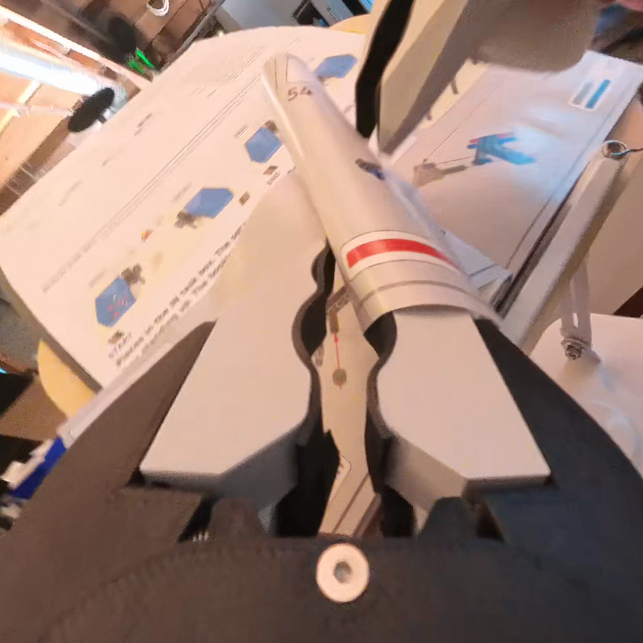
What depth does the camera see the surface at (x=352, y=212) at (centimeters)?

Close to 11.8 centimeters.

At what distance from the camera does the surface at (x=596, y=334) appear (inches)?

13.2 inches from the camera.

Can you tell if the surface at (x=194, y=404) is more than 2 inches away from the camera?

yes

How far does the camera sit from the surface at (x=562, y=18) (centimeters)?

It's roughly 11.7 centimeters from the lens.

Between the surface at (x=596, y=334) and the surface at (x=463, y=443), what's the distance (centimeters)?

Approximately 33.9 centimeters.

